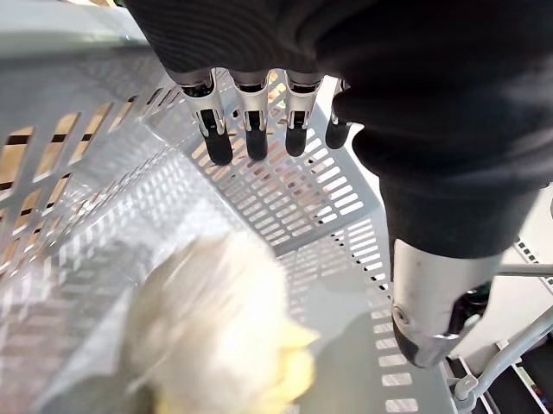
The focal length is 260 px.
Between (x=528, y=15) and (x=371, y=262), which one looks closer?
(x=528, y=15)

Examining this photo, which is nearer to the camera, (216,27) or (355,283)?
(216,27)

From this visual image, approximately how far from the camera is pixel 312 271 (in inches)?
14.11

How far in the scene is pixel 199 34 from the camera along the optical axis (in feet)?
0.250

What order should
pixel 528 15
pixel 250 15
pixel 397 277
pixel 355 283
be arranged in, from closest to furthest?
pixel 528 15 < pixel 250 15 < pixel 397 277 < pixel 355 283

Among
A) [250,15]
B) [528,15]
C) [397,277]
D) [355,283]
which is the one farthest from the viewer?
[355,283]

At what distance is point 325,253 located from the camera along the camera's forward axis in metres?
0.370

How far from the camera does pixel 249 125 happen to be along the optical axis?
179 millimetres

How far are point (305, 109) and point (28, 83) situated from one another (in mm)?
129

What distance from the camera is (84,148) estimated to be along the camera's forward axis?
0.468ft

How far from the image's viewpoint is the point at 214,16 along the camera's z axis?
71 millimetres

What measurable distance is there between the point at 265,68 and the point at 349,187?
28.1cm

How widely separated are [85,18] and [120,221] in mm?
215

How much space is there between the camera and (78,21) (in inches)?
3.36

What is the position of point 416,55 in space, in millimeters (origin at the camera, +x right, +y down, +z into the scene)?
(24, -29, 48)

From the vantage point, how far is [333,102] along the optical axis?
0.235 ft

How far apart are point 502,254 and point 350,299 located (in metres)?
0.222

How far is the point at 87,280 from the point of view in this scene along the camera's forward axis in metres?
0.220

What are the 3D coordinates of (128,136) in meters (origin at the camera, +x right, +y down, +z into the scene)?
(-0.105, -0.053, 0.177)

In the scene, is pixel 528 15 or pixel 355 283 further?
pixel 355 283

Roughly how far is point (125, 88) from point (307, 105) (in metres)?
0.098

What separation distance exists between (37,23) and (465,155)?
4.62 inches

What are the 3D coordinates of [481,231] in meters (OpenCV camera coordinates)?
(0.056, 0.005, 0.074)
